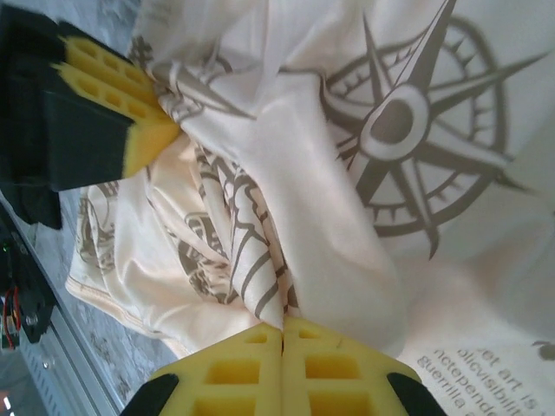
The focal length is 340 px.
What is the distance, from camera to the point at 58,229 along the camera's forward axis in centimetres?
33.9

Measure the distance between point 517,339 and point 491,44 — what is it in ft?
0.358

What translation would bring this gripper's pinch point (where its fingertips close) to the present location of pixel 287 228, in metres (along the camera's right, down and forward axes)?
(0.002, -0.029, 0.020)

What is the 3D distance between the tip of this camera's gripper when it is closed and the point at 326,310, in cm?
1.8

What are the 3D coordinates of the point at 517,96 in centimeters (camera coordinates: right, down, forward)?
(8.5, -4.0, 11.9)

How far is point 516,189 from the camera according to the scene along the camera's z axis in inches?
4.83

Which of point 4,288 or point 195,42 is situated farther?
point 4,288

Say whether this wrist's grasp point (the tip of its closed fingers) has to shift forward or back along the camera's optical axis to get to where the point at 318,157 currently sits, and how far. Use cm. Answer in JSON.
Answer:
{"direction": "forward", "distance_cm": 2.9}

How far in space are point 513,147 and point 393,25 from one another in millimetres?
66

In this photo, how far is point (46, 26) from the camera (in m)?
0.156

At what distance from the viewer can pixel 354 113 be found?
142 mm

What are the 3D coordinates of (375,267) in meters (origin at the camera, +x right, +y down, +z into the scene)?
(0.031, 0.019, 0.111)

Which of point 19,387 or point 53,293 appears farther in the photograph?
point 19,387

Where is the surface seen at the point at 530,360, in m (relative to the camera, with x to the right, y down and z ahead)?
(0.094, 0.057, 0.125)

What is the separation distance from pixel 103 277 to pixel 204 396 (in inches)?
8.96

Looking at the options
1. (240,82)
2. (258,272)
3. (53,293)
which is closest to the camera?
(258,272)

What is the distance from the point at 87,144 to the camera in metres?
0.156

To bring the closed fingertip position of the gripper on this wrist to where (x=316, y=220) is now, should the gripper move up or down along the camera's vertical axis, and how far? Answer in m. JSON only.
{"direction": "up", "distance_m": 0.031}

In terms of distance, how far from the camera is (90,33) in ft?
0.977

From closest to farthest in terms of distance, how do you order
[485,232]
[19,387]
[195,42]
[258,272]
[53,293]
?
[258,272] → [485,232] → [195,42] → [53,293] → [19,387]

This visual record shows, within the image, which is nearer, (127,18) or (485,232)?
(485,232)

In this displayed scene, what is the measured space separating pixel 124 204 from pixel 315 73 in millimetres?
151

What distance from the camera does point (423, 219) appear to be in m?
0.134

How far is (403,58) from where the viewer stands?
5.28 inches

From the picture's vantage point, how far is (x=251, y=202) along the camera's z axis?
12.4 centimetres

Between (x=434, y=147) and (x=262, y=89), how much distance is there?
0.074 m

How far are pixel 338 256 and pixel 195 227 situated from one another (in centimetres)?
8.2
